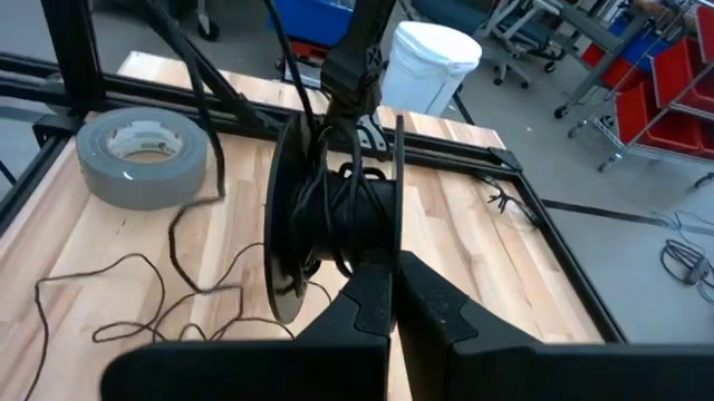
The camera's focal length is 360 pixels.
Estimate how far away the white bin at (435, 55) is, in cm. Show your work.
Actual size ≈ 37.0 cm
Edge pixels: (389, 59), (464, 78)
Size in the image = sqrt((464 - 389)^2 + (78 - 59)^2) = 77 px
Depth = focal length * actual size / size in the image = 360 * 37.0 / 77 = 173.0 cm
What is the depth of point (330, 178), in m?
0.125
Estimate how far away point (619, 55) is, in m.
2.907
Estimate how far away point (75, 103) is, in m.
0.482
